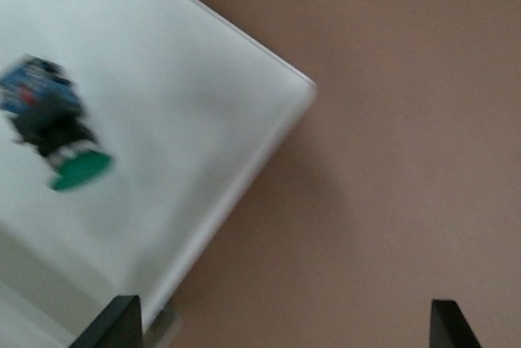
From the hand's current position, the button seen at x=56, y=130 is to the left.
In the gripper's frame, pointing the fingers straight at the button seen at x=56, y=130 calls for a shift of 15.0 centimetres to the left and 4.5 centimetres up.
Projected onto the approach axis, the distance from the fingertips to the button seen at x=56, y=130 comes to 14.2 centimetres.
